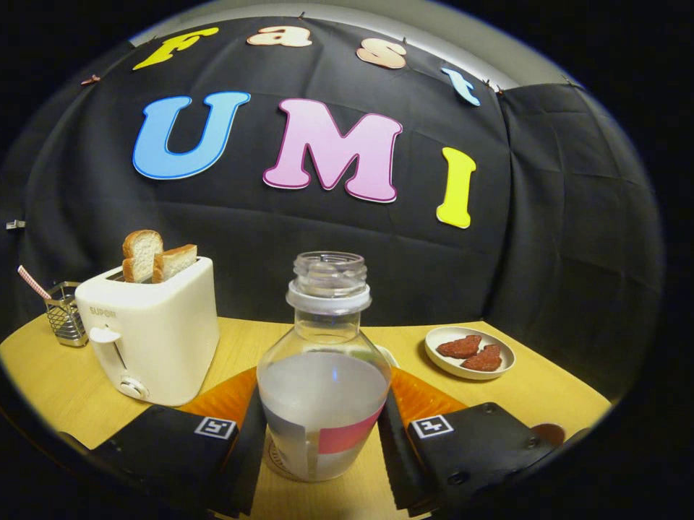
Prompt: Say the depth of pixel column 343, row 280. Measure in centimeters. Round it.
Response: Looks like 9 cm.

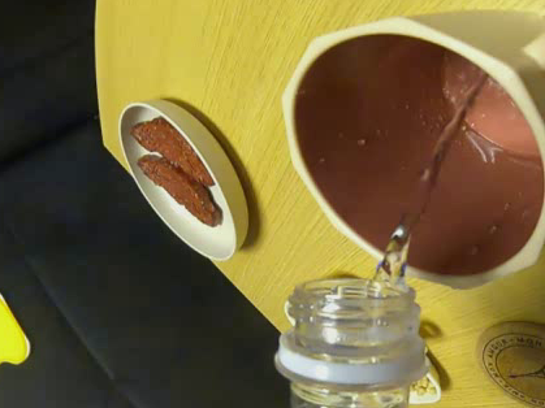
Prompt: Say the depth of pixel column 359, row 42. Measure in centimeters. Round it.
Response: Looks like 10 cm.

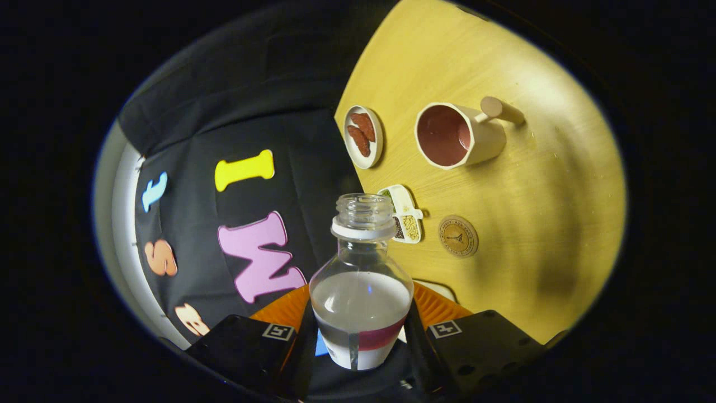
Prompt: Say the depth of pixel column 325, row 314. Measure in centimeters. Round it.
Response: Looks like 8 cm.

